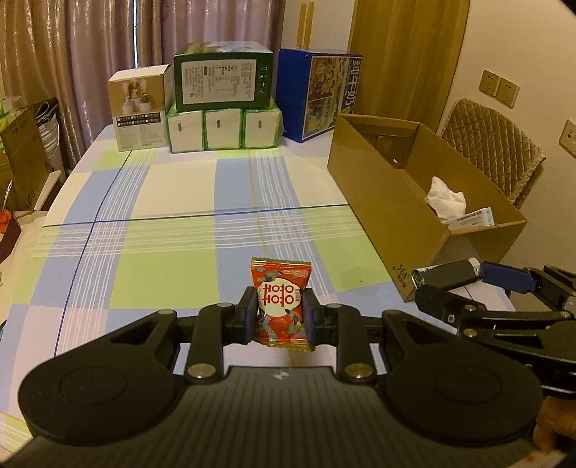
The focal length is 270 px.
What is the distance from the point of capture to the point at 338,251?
395 mm

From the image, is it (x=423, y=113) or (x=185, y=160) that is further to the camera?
(x=423, y=113)

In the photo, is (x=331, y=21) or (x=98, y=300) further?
(x=331, y=21)

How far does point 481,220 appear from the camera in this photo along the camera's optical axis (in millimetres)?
298

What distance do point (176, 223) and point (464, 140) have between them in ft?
3.165

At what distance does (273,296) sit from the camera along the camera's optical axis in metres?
0.151

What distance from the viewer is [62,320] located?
0.815ft

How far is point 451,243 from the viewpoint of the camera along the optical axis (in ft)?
0.836

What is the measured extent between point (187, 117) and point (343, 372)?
0.566 metres

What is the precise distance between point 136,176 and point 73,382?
52.8 cm

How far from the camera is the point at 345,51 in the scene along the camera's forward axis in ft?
2.063

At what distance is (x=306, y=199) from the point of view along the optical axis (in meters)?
0.481

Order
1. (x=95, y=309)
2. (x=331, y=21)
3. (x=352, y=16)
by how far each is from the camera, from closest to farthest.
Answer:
(x=95, y=309) < (x=352, y=16) < (x=331, y=21)

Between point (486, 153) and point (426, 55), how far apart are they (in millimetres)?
410

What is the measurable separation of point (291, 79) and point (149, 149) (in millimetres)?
369

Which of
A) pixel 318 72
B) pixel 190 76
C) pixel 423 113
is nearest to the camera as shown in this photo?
pixel 190 76

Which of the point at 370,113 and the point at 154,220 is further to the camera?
the point at 370,113

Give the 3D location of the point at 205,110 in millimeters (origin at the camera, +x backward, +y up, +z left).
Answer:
(-514, 248, 158)

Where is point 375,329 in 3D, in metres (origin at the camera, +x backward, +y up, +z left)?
(-0.094, -0.039, -0.037)

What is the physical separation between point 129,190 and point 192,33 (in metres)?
1.203

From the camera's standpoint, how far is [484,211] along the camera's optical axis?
29.6 cm

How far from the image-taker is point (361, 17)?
600 millimetres

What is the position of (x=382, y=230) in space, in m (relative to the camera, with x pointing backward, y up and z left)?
(-0.377, -0.004, -0.149)
